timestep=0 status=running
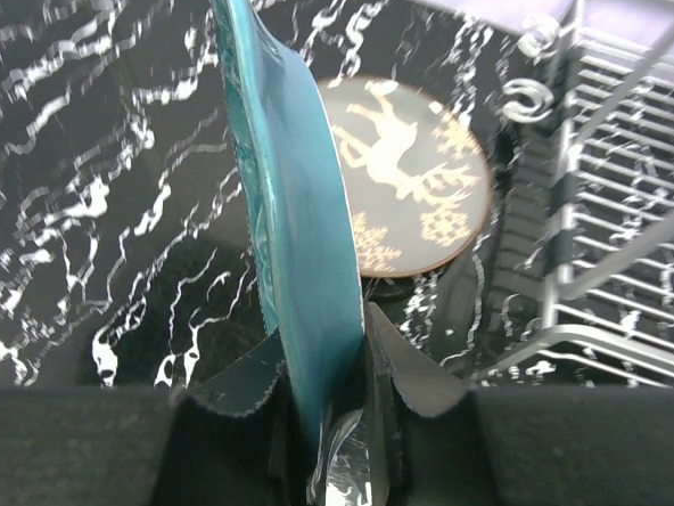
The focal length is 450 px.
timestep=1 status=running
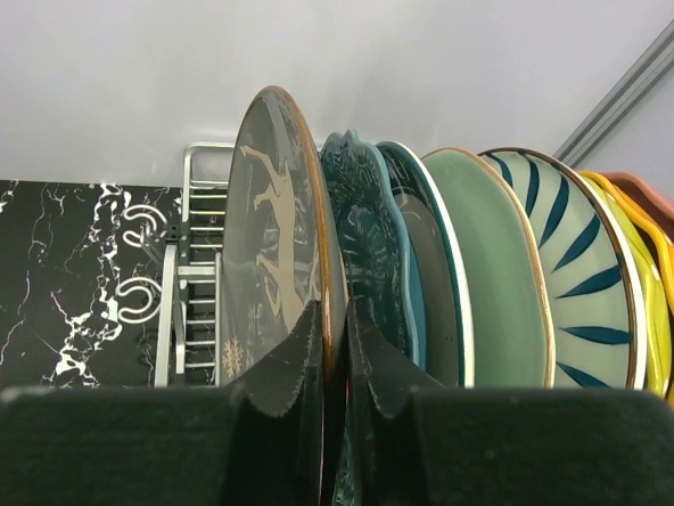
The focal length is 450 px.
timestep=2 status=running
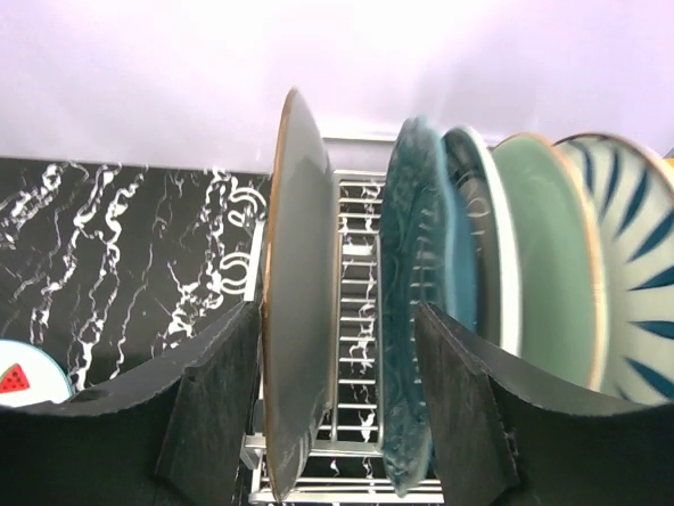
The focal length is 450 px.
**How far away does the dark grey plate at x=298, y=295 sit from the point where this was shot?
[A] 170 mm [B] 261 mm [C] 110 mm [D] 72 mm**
[A]

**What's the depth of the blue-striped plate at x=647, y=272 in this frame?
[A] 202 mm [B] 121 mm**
[A]

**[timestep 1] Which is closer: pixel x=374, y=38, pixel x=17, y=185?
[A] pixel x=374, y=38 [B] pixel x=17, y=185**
[A]

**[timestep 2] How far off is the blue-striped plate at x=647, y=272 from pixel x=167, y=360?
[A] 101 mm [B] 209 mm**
[B]

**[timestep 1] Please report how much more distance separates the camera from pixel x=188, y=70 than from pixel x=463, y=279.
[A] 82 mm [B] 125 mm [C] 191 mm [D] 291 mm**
[D]

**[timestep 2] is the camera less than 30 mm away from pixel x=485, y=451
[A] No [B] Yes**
[A]

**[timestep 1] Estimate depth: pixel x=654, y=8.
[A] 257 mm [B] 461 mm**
[B]

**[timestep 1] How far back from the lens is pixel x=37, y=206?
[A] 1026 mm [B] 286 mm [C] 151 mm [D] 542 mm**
[D]

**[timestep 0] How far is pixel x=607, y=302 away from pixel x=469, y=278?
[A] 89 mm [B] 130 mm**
[B]

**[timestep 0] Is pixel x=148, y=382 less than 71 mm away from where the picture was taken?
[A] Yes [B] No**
[B]

